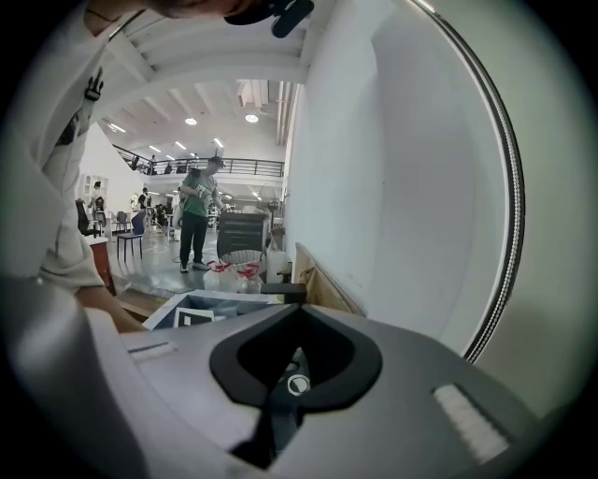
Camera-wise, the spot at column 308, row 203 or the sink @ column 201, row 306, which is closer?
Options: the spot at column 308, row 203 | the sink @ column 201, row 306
the sink @ column 201, row 306
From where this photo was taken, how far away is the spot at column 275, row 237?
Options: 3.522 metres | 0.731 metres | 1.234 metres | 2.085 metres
2.085 metres
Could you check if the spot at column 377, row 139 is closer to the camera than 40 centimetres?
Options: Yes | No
Yes
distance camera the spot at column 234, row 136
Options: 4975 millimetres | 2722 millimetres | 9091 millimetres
4975 millimetres
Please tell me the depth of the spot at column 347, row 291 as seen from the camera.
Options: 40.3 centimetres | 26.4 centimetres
26.4 centimetres
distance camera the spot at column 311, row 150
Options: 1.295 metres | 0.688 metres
0.688 metres
